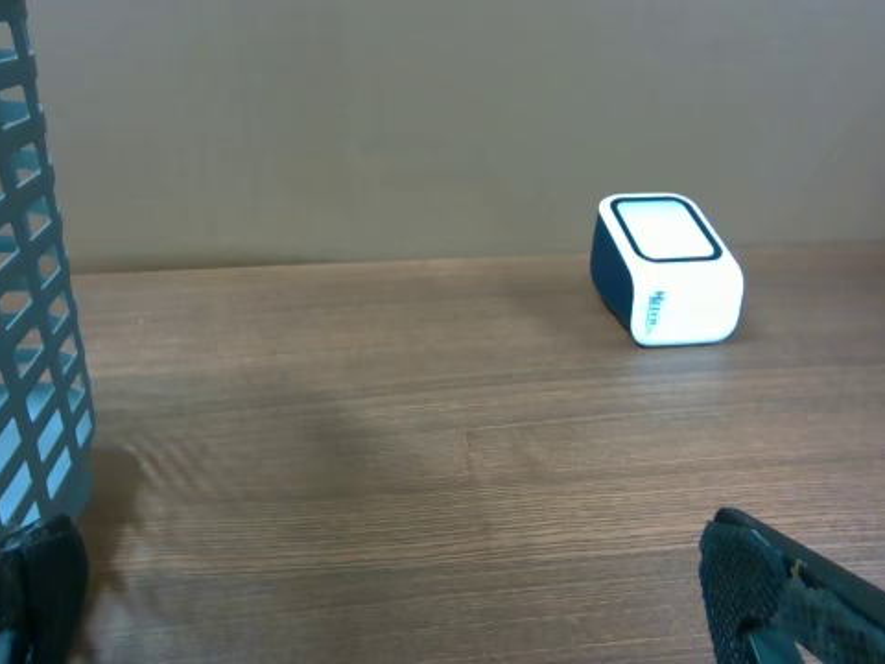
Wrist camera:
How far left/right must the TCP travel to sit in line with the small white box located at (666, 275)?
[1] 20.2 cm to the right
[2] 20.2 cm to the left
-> 1
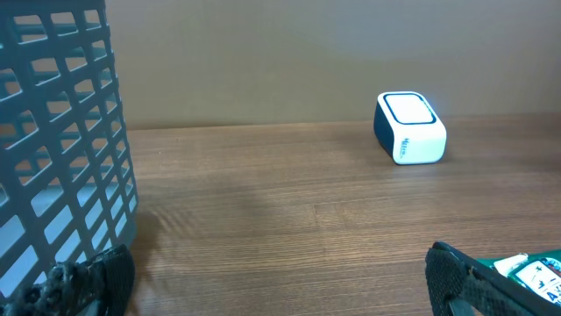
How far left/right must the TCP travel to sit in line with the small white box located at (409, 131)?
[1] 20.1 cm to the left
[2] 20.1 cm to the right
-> 2
